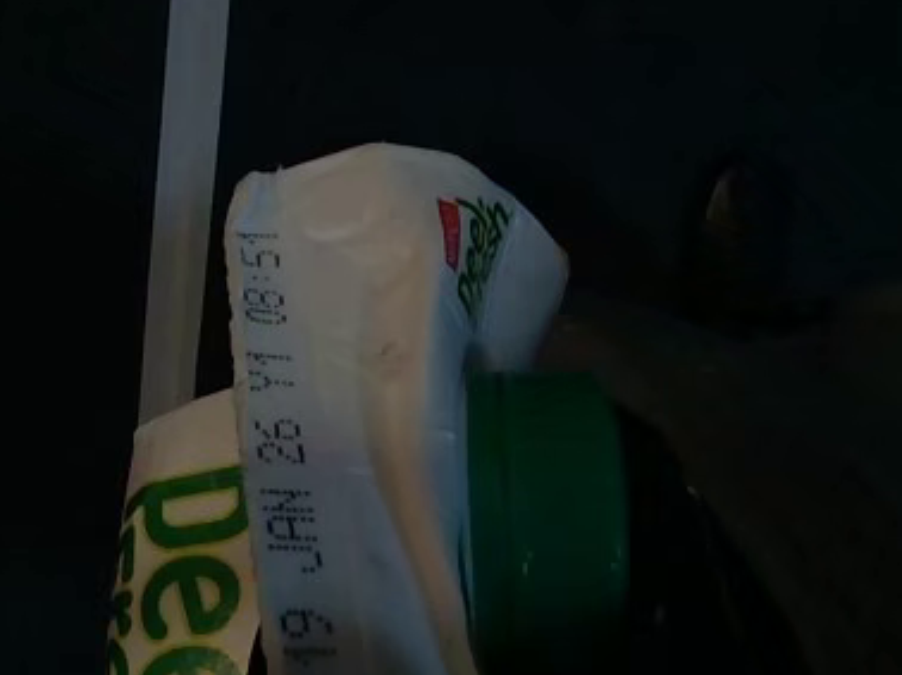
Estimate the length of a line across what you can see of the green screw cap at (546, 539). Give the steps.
True size: about 2.5 cm
Opposite edges: (546, 375), (546, 671)
Apparent size = 671 - 375 = 296 px
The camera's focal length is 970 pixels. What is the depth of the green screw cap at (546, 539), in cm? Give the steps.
Distance from the camera = focal length * true size / apparent size = 970 * 2.5 / 296 = 8.2 cm
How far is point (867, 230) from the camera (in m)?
0.664
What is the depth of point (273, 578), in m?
0.066
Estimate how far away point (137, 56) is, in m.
0.529
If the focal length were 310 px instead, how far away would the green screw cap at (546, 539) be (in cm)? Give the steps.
Distance from the camera = focal length * true size / apparent size = 310 * 2.5 / 296 = 2.6 cm
